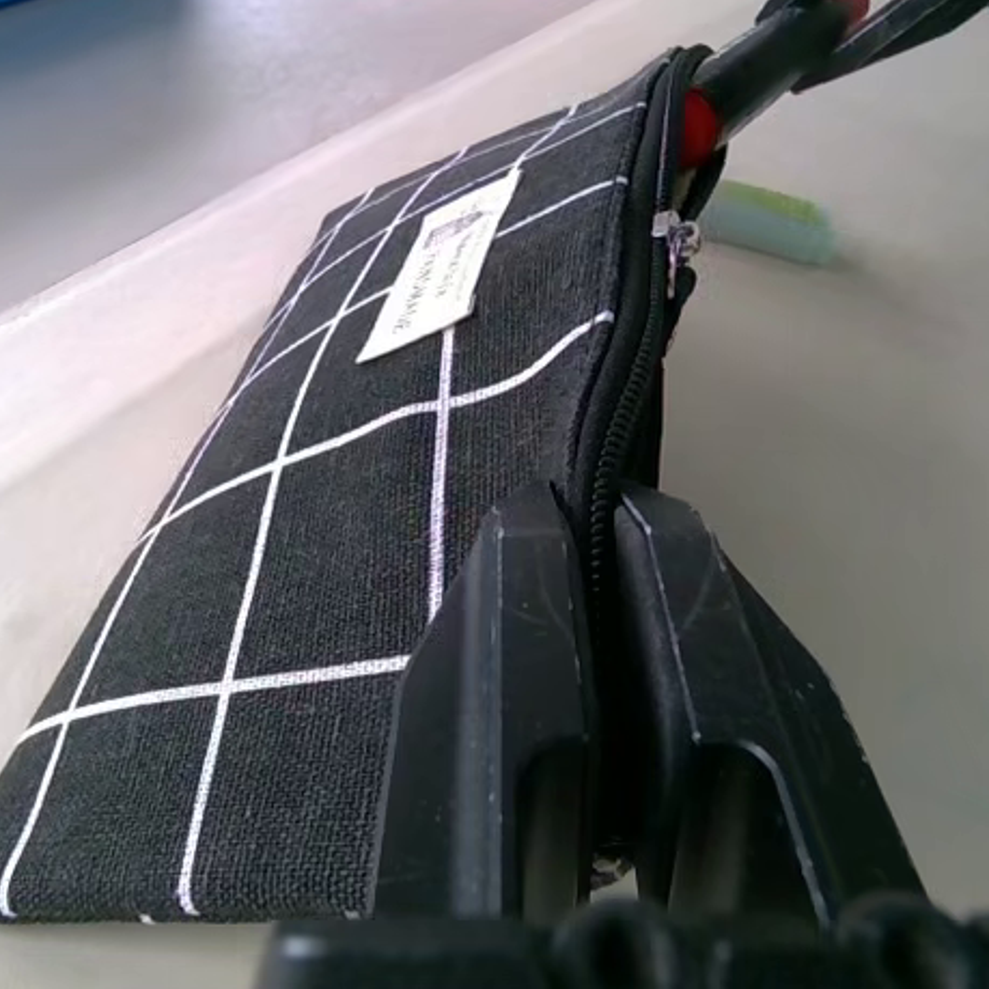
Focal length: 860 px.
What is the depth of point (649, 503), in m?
0.086
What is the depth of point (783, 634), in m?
0.069
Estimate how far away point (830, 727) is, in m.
0.063
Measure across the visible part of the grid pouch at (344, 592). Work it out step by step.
Physical size ≈ 17.2 cm
Edge pixels: (151, 918), (662, 59)
Apparent size = sqrt((662 - 151)^2 + (918 - 59)^2) = 1000 px
